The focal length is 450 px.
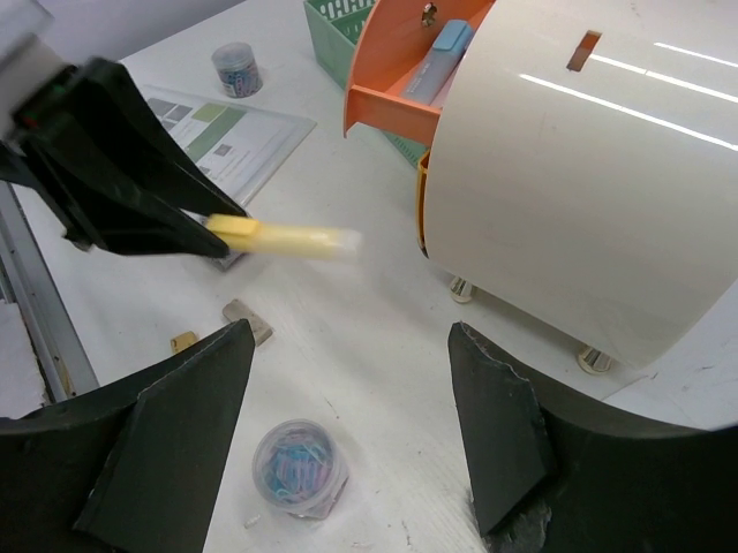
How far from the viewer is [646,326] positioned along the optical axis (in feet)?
0.81

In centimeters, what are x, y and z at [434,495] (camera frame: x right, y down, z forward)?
(4.8, 15.7, 33.2)

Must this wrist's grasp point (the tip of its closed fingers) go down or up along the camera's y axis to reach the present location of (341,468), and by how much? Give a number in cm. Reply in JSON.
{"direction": "down", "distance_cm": 12.2}

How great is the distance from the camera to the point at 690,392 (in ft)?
1.15

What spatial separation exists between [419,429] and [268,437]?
0.12m

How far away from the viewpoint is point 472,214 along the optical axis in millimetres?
274

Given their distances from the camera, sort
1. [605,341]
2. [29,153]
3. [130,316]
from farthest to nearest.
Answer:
[130,316]
[605,341]
[29,153]

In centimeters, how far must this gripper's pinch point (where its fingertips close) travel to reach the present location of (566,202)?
14.7

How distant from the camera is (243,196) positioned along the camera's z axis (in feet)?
1.77

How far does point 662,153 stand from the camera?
20.1cm

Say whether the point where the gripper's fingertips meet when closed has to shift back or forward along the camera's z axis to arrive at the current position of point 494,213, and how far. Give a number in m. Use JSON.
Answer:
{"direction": "forward", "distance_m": 0.113}

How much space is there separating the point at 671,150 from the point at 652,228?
3.6cm

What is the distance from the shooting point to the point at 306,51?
721 millimetres

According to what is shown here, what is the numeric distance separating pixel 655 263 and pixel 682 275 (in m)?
0.01

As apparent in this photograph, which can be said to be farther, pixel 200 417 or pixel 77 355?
pixel 77 355

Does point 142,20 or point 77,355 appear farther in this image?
point 142,20

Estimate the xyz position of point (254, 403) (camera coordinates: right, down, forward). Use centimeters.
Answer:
(-10.0, 10.4, 39.1)

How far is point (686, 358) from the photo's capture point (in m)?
0.37

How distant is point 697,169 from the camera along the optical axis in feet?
0.64

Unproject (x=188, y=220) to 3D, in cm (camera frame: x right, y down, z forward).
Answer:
(-11.4, -4.0, 28.5)

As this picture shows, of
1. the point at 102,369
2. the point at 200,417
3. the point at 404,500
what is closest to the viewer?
the point at 200,417

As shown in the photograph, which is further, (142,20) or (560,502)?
(142,20)

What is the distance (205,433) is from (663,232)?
214mm

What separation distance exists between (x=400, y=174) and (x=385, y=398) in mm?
272

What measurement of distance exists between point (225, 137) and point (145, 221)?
1.198ft

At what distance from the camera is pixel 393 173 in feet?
1.75

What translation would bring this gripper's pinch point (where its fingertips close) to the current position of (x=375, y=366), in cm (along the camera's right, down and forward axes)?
(1.1, 5.7, 24.7)
